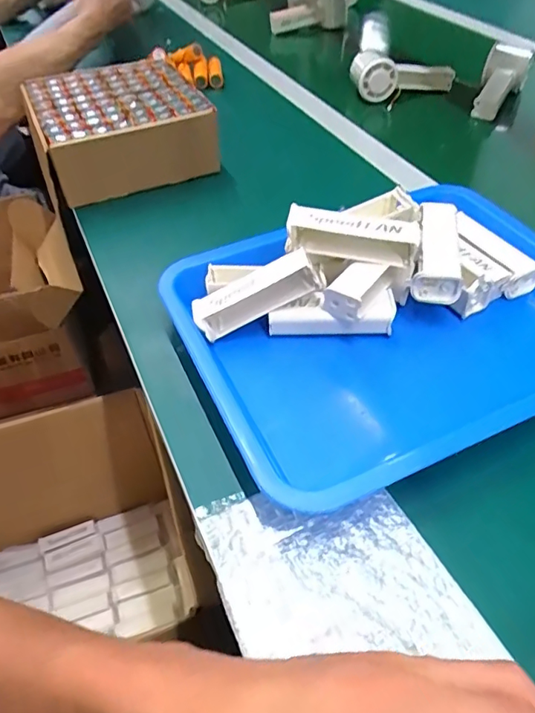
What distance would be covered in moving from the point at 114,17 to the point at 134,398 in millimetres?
713

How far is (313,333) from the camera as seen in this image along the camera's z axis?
41.9cm

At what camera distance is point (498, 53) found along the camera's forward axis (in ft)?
2.57

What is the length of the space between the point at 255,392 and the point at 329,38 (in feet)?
3.33

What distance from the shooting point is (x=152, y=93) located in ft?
2.07

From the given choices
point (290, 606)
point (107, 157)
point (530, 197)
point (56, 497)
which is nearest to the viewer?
point (290, 606)

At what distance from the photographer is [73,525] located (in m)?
0.99

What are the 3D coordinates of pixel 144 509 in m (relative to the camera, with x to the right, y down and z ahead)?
(-0.248, 0.307, 1.032)

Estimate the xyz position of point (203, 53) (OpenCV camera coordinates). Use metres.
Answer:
(-0.106, -0.503, 0.852)

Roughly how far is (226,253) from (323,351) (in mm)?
125

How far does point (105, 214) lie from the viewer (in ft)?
2.02

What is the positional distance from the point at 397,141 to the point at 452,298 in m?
0.55

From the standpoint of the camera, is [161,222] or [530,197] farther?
[530,197]

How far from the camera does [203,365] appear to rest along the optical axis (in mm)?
433

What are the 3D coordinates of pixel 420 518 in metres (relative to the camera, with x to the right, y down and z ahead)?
(0.099, 0.105, 0.332)

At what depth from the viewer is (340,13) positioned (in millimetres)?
1100

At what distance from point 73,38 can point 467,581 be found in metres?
0.94

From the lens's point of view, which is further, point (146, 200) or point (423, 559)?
point (146, 200)

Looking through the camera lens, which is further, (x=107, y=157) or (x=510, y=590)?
(x=107, y=157)

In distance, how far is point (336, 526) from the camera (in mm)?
315

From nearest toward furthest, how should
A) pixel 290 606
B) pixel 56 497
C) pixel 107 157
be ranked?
1. pixel 290 606
2. pixel 107 157
3. pixel 56 497

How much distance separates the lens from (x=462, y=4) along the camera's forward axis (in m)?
1.49

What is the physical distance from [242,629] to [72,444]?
2.132ft
